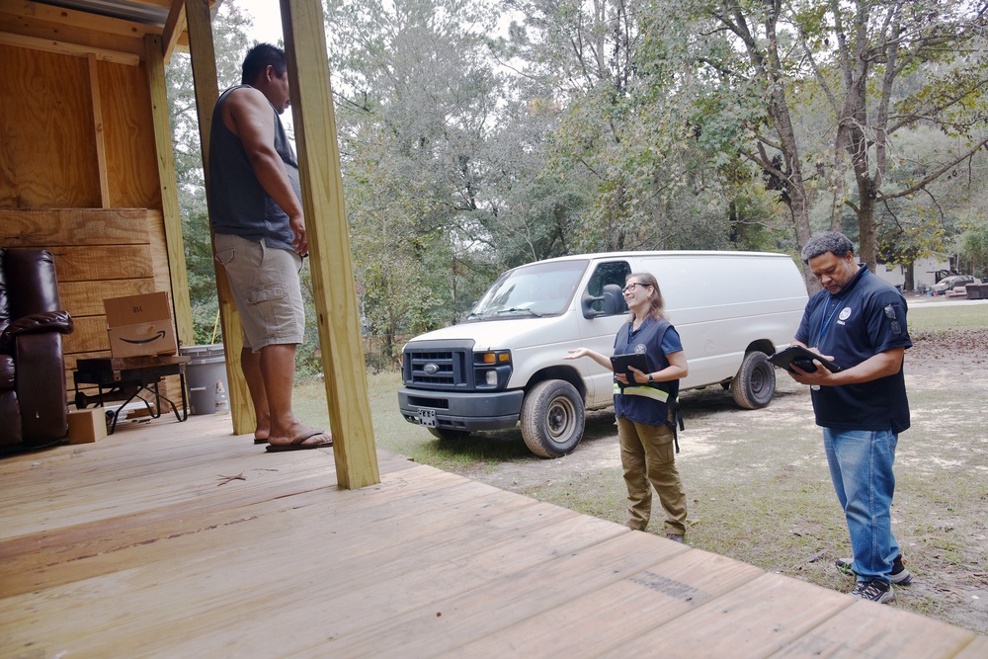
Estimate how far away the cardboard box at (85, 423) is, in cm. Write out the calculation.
Opposite edges: (68, 426), (106, 426)
True size ~ 24.9 cm
Size in the image = 106 - 68 = 38 px
Focal length ~ 610 px
Depth = focal length * true size / size in the image = 610 * 24.9 / 38 = 399.7 cm
